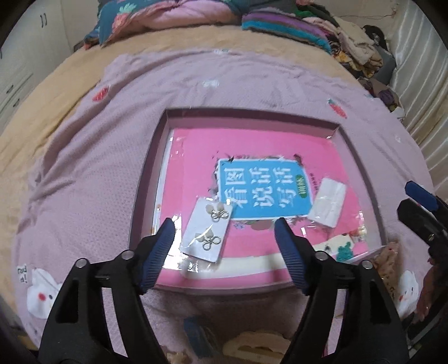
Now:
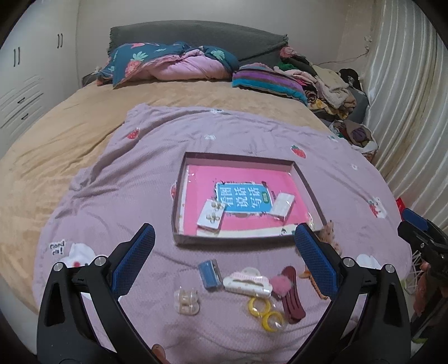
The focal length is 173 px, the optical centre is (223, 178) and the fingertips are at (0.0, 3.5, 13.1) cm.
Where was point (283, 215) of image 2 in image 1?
[332, 225]
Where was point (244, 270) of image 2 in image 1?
[258, 333]
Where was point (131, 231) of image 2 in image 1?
[83, 250]
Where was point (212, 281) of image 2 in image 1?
[204, 352]
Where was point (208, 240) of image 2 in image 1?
[197, 291]
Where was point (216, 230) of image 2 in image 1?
[213, 263]
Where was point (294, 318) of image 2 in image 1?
out of view
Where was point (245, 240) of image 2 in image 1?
[265, 286]
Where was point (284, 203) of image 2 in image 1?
[331, 201]
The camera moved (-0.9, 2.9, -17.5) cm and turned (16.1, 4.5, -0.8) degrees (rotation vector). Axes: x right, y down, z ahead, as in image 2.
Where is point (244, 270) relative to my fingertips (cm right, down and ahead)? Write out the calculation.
Same point in image 1: (258, 333)
Lens distortion: too large to triangulate
Depth by eye ≈ 24.1 cm
Right of the camera ≈ 3.2 cm
Down from the camera ≈ 14.4 cm
From the fingertips = (right, down, depth) - fingertips = (3.2, 14.4, 24.1) - (0.0, 3.5, 13.1) = (3.2, 10.9, 11.0) cm
If I closed now, would that point be between the fingertips? no
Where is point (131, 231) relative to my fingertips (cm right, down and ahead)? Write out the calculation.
Same point in image 1: (83, 250)
Lens distortion: too large to triangulate
Depth by eye ≈ 27.1 cm
Right of the camera ≈ -16.6 cm
Down from the camera ≈ 9.5 cm
From the fingertips = (right, down, depth) - fingertips = (-16.6, 9.5, 27.1) - (0.0, 3.5, 13.1) = (-16.6, 6.0, 14.0) cm
If I closed now, would that point be between the fingertips? no
